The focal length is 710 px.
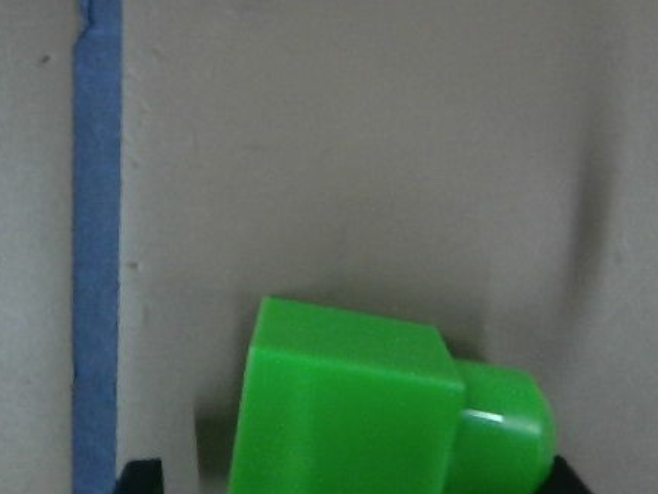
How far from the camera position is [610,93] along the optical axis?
0.143m

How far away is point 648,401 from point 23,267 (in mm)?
138

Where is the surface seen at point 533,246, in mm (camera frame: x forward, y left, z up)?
(150, -42, 0)

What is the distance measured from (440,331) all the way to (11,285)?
0.094 meters

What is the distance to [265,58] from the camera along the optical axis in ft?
0.465

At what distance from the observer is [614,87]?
0.470 feet

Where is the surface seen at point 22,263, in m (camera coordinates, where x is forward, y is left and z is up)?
(0.151, 0.067, -0.004)

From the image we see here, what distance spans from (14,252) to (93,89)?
0.131 ft

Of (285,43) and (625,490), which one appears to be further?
(625,490)

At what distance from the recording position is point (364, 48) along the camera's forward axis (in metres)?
0.141

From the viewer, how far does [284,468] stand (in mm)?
125

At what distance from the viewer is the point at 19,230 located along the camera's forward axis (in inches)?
5.88

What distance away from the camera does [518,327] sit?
0.505 feet

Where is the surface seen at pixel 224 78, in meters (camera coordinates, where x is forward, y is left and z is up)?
(0.143, 0.021, 0.034)

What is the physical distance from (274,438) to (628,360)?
0.080 metres

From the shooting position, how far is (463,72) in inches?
5.61

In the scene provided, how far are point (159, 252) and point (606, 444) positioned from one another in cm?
10.6

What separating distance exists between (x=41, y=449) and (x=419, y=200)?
102 millimetres

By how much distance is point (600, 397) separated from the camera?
15.7 cm
